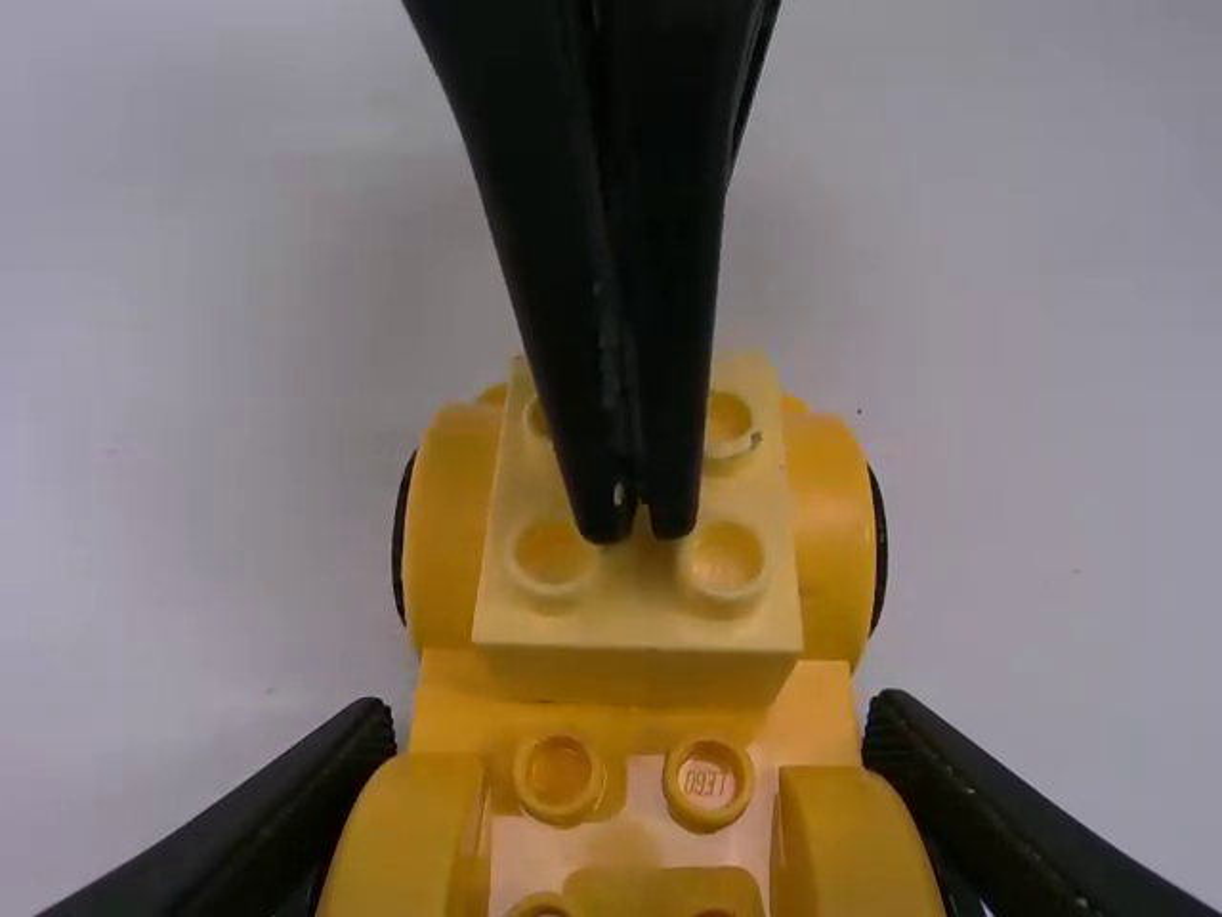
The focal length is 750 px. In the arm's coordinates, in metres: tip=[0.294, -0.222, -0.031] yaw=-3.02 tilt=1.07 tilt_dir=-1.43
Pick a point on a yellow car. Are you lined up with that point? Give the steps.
Yellow car: at (453, 526)
Going straight down, the gripper lands at: (631, 736)
Offset right in the picture ~ -0.019 m
Offset up in the picture ~ 0.017 m
Picture right, in the arm's axes = (cos(yaw), sin(yaw)) = (cos(-3.02), sin(-3.02)) = (-0.993, -0.121)
Picture up, in the arm's axes = (-sin(yaw), cos(yaw)) = (0.121, -0.993)
Move = offset right * picture right + offset up * picture up = -0.019 * (-0.993, -0.121) + 0.017 * (0.121, -0.993) = (0.021, -0.015) m
Target = tip + move = (0.294, -0.222) + (0.021, -0.015) = (0.315, -0.237) m
Distance to move = sqrt(0.021**2 + (-0.015)**2) = 0.026 m
Lined up (within 0.02 m)? 0.026 >= 0.02, so no
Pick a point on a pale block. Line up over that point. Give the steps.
Pale block: at (642, 619)
Going straight down, the gripper lands at: (631, 736)
Offset right in the picture ~ 0.002 m
Offset up in the picture ~ 0.003 m
Picture right, in the arm's axes = (cos(yaw), sin(yaw)) = (cos(-3.02), sin(-3.02)) = (-0.993, -0.121)
Picture up, in the arm's axes = (-sin(yaw), cos(yaw)) = (0.121, -0.993)
Move = offset right * picture right + offset up * picture up = 0.002 * (-0.993, -0.121) + 0.003 * (0.121, -0.993) = (-0.002, -0.003) m
Target = tip + move = (0.294, -0.222) + (-0.002, -0.003) = (0.292, -0.225) m
Distance to move = sqrt((-0.002)**2 + (-0.003)**2) = 0.004 m
Lined up before moving (within 0.02 m)? 0.004 < 0.02, so yes
